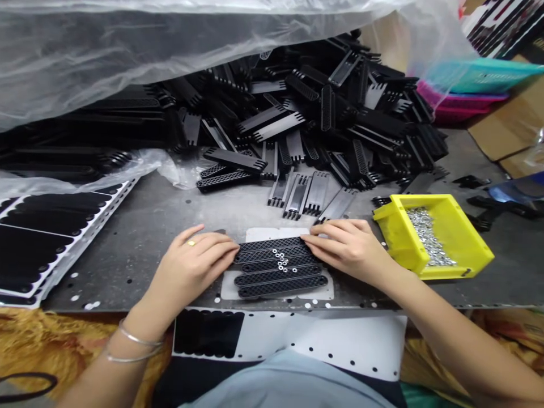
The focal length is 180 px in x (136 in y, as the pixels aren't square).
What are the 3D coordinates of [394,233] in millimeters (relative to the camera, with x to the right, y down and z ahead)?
(219, 68, 329)

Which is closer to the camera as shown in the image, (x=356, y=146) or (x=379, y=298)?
(x=379, y=298)

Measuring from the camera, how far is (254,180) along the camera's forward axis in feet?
1.32

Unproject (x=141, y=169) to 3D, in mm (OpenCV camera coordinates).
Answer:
(-219, -76, 294)

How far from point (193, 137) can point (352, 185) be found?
370 millimetres

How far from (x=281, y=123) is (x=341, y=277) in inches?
17.07

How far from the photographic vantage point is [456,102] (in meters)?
0.49

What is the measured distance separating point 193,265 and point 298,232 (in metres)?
0.20

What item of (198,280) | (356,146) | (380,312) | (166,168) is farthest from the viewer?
(356,146)

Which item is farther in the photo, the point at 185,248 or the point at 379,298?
the point at 379,298

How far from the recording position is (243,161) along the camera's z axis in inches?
13.82

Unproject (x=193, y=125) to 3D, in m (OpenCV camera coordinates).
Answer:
(-0.174, -0.228, 0.393)

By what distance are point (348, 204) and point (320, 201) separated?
64 millimetres

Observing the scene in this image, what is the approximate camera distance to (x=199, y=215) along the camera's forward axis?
34.9cm

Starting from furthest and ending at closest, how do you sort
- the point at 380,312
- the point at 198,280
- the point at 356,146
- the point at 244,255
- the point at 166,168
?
the point at 356,146 > the point at 166,168 > the point at 380,312 > the point at 244,255 > the point at 198,280

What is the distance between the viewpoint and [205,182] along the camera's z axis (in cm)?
35.1

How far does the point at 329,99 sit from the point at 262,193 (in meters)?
0.29

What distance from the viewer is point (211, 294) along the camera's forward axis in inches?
11.06

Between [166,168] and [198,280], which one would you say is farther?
[166,168]

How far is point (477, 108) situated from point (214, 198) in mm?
751

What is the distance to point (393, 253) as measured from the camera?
0.33 meters

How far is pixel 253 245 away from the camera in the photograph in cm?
29.3

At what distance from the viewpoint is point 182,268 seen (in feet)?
0.67
